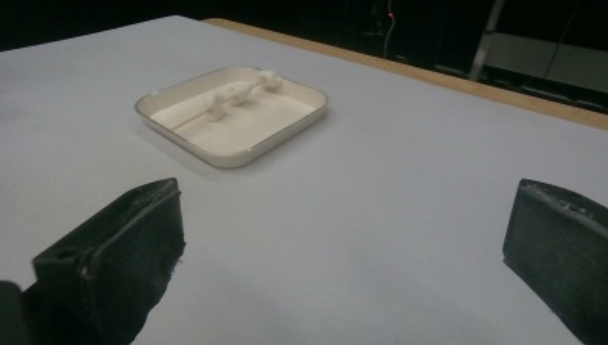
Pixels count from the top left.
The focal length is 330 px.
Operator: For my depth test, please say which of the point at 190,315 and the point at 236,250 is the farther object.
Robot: The point at 236,250
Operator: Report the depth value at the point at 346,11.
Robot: 162.9 centimetres
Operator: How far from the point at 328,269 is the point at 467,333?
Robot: 8.2 centimetres
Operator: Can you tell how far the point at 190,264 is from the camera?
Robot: 20.4 centimetres
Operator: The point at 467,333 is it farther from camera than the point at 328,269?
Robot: No
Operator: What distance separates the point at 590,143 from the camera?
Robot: 31.8 centimetres
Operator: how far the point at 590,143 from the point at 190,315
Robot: 38.3 centimetres
